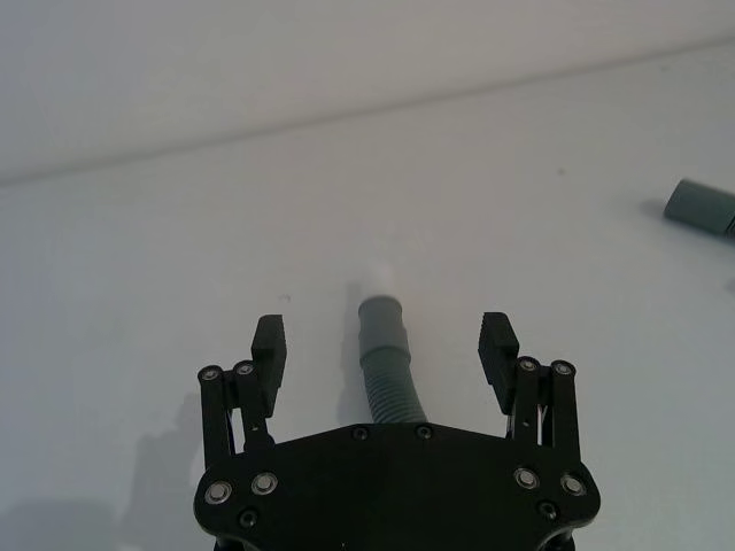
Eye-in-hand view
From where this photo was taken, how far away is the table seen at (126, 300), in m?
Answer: Estimated at 0.282 m.
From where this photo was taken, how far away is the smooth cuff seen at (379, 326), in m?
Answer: Estimated at 0.232 m.
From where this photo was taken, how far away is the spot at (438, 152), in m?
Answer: Estimated at 0.404 m.
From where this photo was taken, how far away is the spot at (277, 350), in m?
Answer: Estimated at 0.160 m.
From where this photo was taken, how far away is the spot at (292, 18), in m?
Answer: Estimated at 0.364 m.
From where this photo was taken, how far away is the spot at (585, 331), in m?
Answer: Estimated at 0.264 m.
